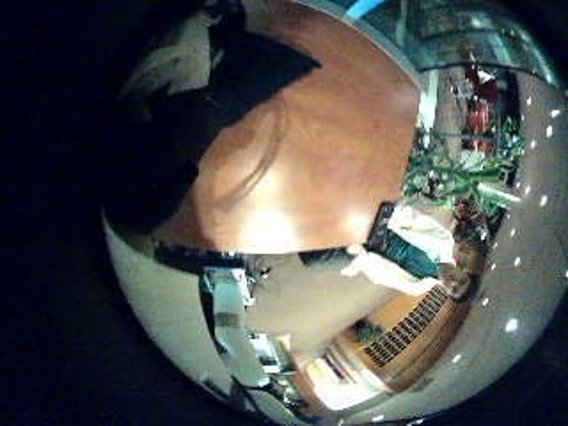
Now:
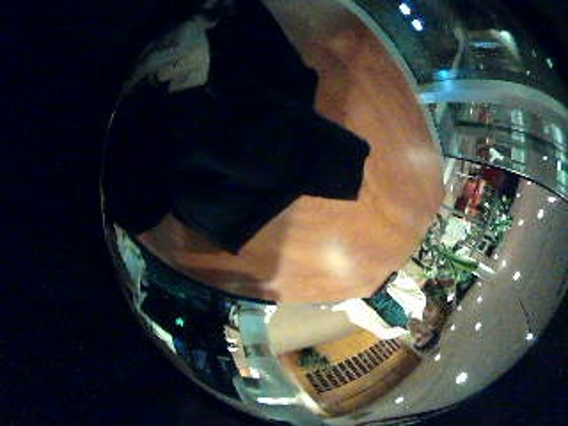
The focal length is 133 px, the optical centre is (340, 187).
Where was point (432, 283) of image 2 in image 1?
[462, 223]
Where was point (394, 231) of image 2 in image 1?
[336, 130]
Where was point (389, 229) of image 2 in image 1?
[321, 126]
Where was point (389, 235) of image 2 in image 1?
[327, 135]
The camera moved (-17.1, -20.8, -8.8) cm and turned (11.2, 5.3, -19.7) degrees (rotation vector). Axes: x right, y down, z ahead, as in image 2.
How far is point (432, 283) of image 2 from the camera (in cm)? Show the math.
Same point in image 1: (462, 223)
Lens distortion: too large to triangulate
Depth by eye ≈ 436.4 cm
